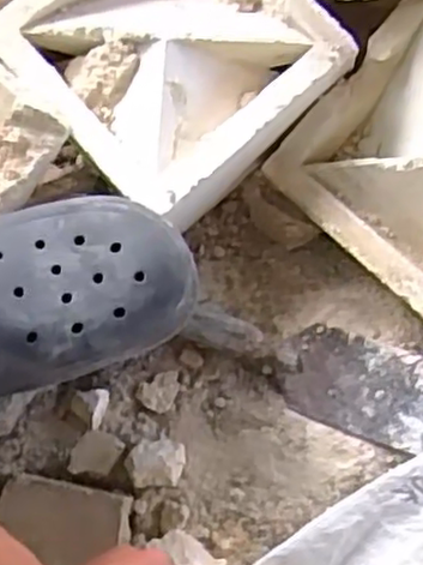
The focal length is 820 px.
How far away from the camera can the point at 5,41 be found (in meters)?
0.589

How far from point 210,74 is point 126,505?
312mm

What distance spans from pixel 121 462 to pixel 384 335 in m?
0.213

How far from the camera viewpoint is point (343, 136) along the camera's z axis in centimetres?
63.3

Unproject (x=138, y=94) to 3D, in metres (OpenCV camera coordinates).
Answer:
(-0.055, -0.141, 0.602)

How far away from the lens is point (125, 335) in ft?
1.665

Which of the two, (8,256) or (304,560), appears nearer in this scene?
(8,256)

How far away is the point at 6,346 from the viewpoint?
0.484 meters

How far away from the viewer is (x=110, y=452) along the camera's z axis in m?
0.590

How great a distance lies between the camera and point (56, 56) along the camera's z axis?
1.986 feet

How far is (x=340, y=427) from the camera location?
1.974ft

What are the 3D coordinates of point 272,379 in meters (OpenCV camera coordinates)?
(0.045, 0.070, 0.611)

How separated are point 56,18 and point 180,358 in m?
0.270

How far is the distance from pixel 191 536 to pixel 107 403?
108mm

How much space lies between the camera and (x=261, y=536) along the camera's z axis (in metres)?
0.585

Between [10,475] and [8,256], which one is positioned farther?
[10,475]

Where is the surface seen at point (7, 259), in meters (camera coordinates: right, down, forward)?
(-0.126, -0.015, 0.507)

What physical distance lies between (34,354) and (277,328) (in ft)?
0.673

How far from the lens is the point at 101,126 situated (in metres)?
0.590

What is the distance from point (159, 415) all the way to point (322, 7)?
0.319 m
